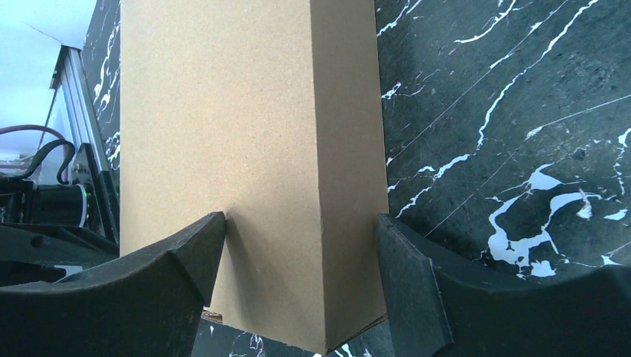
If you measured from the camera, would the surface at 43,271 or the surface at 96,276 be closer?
the surface at 96,276
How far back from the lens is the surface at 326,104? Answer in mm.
roughly 130 millimetres
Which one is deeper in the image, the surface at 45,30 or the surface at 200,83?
the surface at 45,30
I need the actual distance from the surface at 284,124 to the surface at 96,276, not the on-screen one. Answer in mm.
roughly 83 millimetres
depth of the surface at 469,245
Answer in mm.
roughly 141 millimetres
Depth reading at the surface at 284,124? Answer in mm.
roughly 133 millimetres
